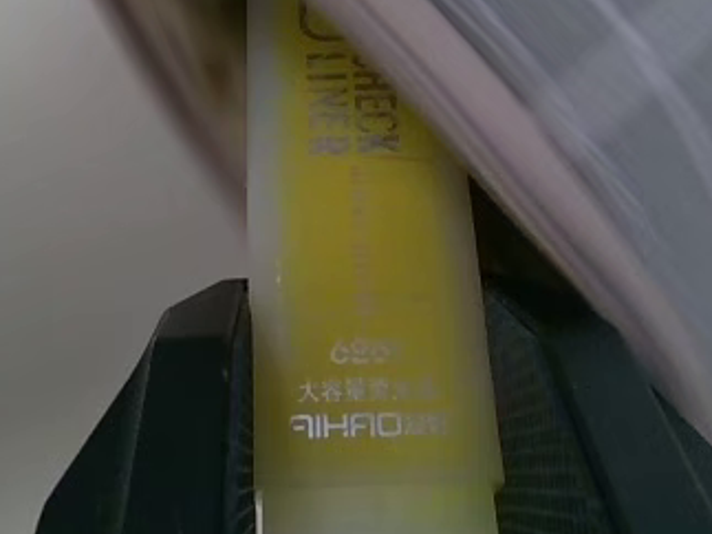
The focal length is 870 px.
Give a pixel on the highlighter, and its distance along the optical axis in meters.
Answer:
(369, 374), 0.084 meters

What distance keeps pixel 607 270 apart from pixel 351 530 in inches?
1.32

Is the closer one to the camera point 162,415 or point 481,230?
point 162,415

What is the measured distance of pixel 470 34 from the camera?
0.090m

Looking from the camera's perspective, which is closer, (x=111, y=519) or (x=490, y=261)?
(x=111, y=519)

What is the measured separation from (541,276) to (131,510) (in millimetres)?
45

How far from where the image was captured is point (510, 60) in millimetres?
90

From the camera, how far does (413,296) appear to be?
3.40 inches

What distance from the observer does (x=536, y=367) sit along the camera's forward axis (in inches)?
2.97

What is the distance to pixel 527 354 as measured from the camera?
0.077 m

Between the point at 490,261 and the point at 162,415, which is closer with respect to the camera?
the point at 162,415

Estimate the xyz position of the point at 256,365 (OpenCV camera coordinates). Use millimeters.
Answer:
(-10, 9, 83)

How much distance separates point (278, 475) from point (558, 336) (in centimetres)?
2.8

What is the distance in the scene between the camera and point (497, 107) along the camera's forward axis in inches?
3.42

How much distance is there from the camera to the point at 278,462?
0.080m

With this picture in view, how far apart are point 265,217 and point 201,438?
0.028m

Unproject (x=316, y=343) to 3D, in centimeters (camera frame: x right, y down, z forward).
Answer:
(-0.4, 0.7, 8.4)

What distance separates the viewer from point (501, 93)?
0.285 feet
